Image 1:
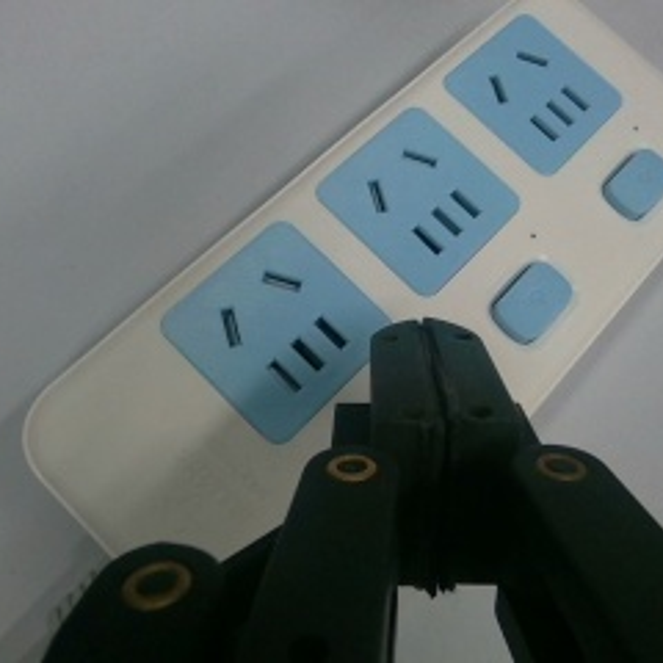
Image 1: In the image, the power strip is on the right.
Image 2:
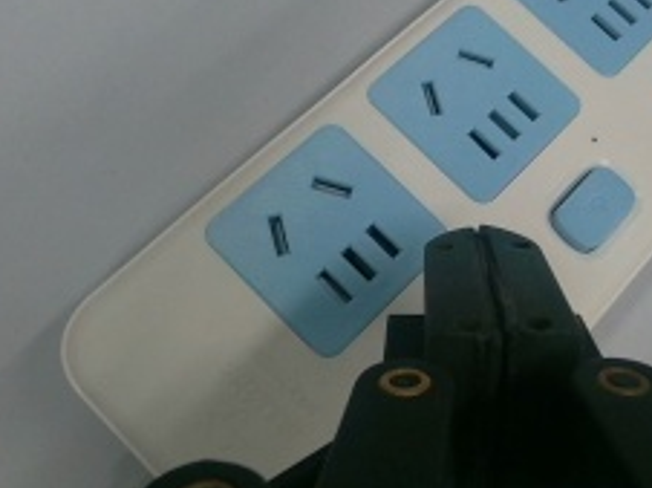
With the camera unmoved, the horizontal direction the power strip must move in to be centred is left.
